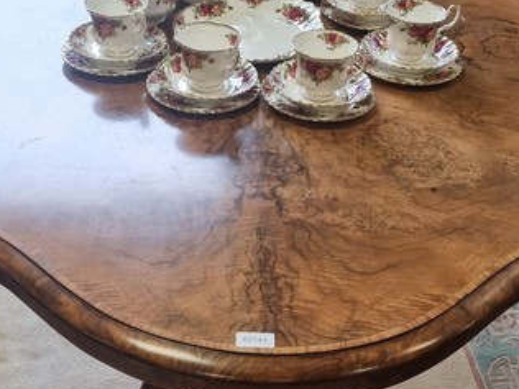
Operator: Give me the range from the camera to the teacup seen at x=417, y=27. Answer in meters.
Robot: 1.76 m
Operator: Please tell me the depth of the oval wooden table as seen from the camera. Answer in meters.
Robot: 1.56 m
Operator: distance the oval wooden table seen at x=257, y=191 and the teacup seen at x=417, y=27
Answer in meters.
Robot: 0.39 m
